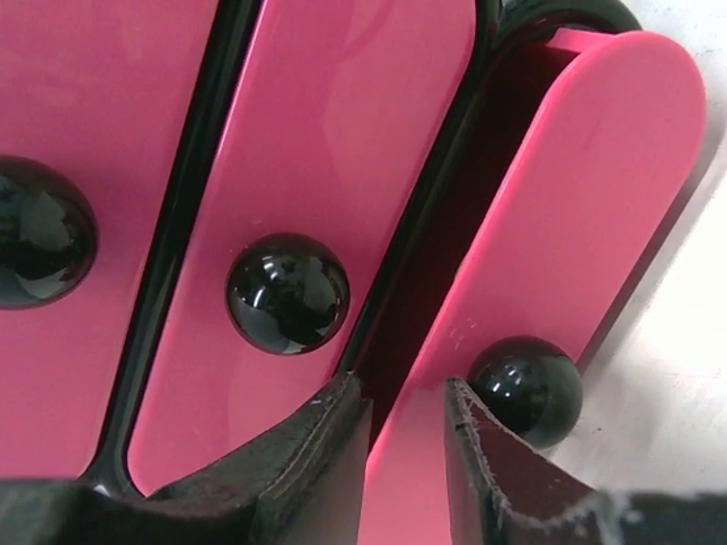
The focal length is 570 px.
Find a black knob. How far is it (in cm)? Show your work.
Location: (0, 216)
Edge pixels: (3, 158), (3, 306)
Size in pixels = 306 - 158 = 148 px
Physical size ≈ 2.9 cm
Distance = focal length × physical size / size in pixels = 570 × 2.9 / 148 = 11.2 cm
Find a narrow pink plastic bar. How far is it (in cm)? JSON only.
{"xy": [606, 154], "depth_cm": 13.5}
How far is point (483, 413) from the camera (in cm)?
11.4
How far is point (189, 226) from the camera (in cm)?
13.9
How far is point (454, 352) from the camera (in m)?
0.149
